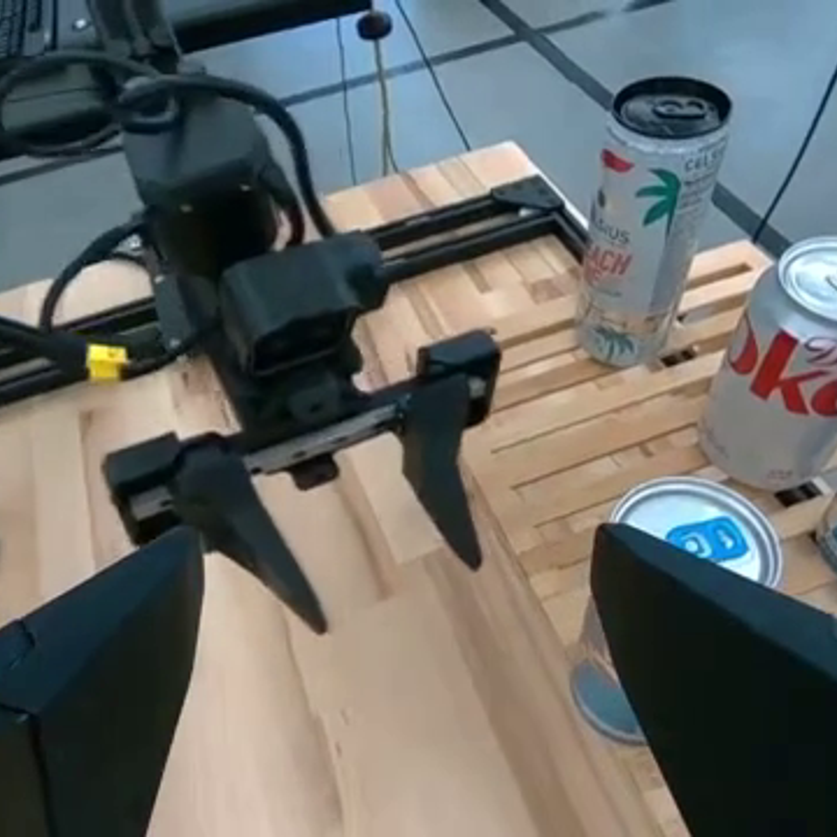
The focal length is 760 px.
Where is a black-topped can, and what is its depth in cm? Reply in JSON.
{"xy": [670, 112], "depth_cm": 35.6}
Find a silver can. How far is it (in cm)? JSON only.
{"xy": [824, 333], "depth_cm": 31.1}
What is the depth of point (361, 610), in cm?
56.5
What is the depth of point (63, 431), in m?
0.720
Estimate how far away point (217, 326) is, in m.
0.355
